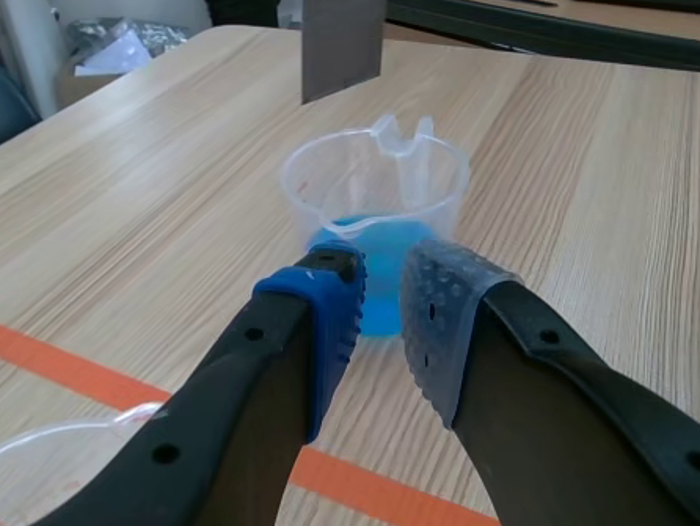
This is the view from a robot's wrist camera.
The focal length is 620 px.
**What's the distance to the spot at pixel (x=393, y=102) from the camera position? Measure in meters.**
0.582

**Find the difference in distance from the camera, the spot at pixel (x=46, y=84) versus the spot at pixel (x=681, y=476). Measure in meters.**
2.196

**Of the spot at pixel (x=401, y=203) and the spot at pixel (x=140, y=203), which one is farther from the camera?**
spot at pixel (x=140, y=203)

